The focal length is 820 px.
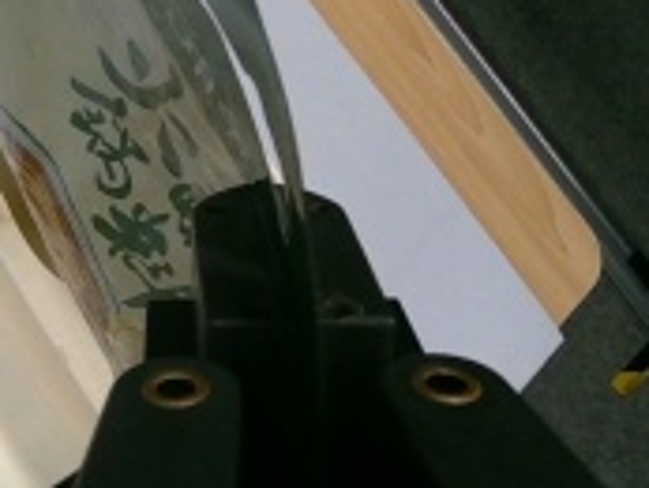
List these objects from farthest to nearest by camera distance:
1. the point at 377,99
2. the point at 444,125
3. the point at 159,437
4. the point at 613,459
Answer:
the point at 613,459, the point at 444,125, the point at 377,99, the point at 159,437

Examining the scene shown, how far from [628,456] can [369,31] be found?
1.082 metres

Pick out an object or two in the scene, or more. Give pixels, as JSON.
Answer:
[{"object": "pouch", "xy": [125, 122]}]

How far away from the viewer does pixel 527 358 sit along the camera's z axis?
1.435 feet

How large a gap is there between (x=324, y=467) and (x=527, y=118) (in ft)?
4.501

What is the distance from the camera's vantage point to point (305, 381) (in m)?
0.078

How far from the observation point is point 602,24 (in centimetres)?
154.7

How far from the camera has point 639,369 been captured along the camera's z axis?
1.394 meters

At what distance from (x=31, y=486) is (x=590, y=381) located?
1.173 metres

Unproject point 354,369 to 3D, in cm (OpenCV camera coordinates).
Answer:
(0.2, 1.2, 7.9)

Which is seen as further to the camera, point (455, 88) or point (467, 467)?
point (455, 88)

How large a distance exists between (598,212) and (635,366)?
0.251 metres

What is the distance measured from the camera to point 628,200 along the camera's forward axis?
1472 millimetres

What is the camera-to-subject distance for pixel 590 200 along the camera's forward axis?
143.1 cm

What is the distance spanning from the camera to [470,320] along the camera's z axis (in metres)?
0.428

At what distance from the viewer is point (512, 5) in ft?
4.780

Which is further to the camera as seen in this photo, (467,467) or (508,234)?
(508,234)

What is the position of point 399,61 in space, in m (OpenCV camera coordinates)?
(0.041, -0.103, 0.466)
